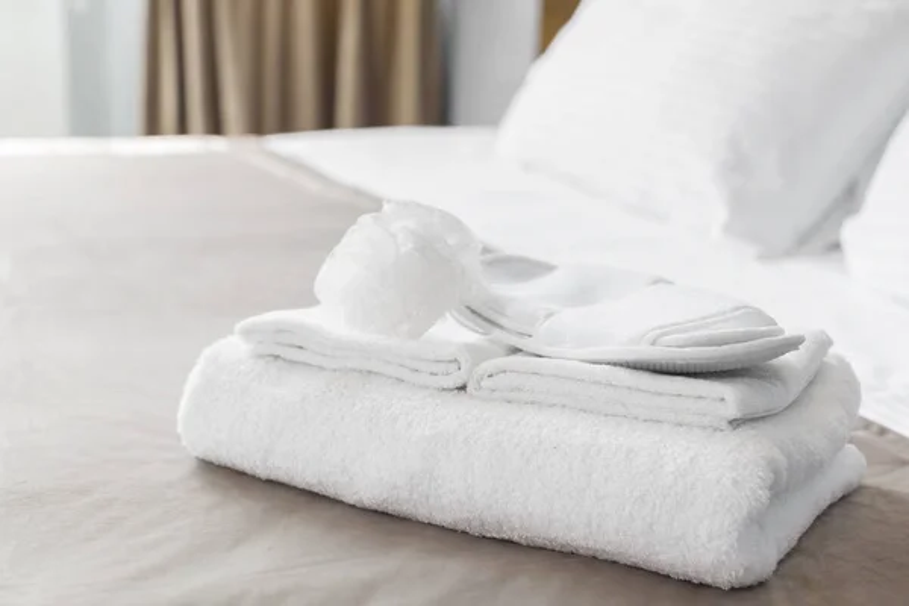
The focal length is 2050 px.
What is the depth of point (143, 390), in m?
1.457
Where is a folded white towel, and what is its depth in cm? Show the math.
Location: (537, 465)
Edge pixels: (179, 417), (840, 496)
Apparent size = √((840 − 179)² + (496 − 417)²) = 666 px
True size ≈ 38.5 cm
Depth = focal length × true size ÷ apparent size = 2050 × 38.5 ÷ 666 = 118.5 cm
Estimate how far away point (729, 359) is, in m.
1.187
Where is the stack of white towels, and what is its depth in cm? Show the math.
Location: (537, 408)
Edge pixels: (203, 353), (864, 462)
Apparent size = √((864 − 203)² + (462 − 353)²) = 670 px
True size ≈ 39.5 cm
Depth = focal length × true size ÷ apparent size = 2050 × 39.5 ÷ 670 = 120.9 cm
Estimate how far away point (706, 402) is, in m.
1.170
